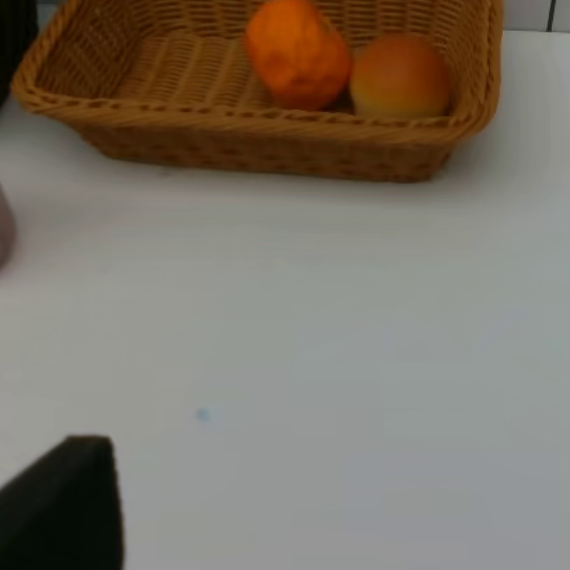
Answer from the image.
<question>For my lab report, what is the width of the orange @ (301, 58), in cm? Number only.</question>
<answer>5.7</answer>
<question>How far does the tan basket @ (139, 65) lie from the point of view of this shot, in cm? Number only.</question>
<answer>62.3</answer>
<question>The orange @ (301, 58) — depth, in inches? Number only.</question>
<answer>20.8</answer>
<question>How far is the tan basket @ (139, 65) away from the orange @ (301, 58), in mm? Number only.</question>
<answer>160</answer>
